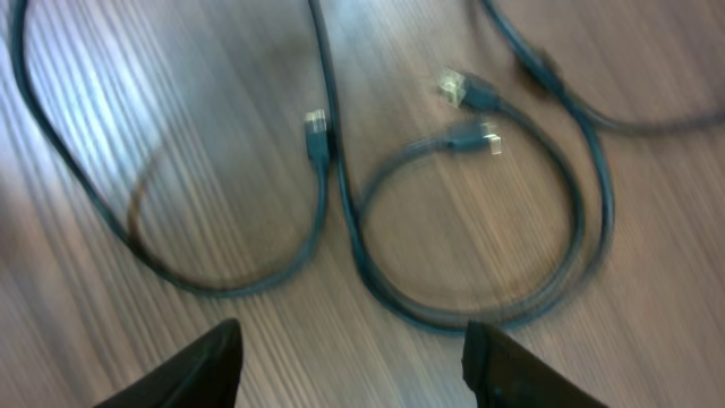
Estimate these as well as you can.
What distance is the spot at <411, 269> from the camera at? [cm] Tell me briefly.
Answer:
The depth is 21.3 centimetres.
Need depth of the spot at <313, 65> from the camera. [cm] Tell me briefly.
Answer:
Depth: 21.2 centimetres.
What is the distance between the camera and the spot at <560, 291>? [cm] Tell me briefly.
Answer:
Around 21.0 centimetres.
